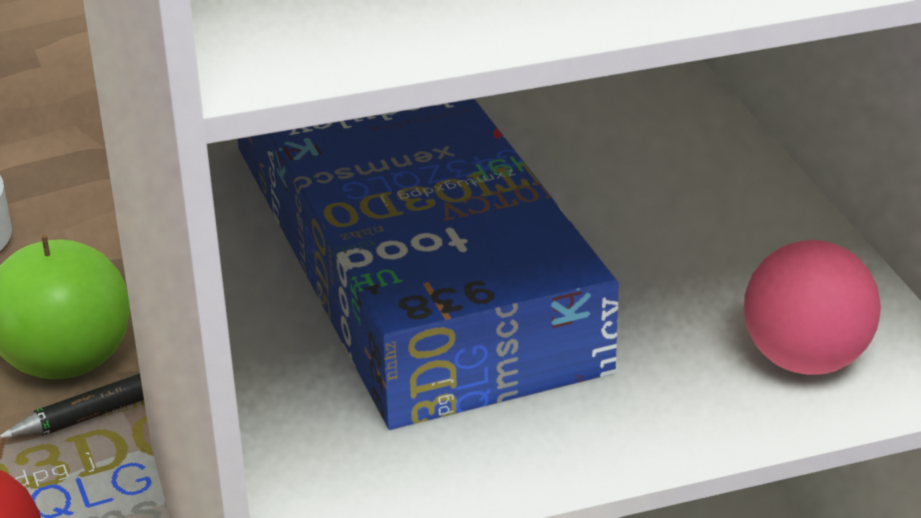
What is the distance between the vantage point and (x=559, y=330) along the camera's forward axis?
56.3cm

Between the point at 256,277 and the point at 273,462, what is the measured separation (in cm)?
10.0

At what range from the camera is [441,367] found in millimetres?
554

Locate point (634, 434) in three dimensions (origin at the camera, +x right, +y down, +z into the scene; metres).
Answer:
(0.054, 0.054, 0.557)

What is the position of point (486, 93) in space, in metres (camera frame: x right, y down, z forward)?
(0.006, -0.041, 0.442)

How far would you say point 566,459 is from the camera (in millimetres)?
548

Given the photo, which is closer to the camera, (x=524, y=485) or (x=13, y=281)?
(x=524, y=485)

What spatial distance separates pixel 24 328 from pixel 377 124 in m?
0.245

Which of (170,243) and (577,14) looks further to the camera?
(170,243)

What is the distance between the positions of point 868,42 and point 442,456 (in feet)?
0.680

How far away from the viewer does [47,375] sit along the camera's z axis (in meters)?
0.823

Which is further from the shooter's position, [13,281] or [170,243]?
[13,281]

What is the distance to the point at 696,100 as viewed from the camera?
0.729m

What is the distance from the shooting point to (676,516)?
745 millimetres

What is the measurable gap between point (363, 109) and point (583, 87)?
1.040ft

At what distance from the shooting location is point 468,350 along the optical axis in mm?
554

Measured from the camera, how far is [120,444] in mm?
802
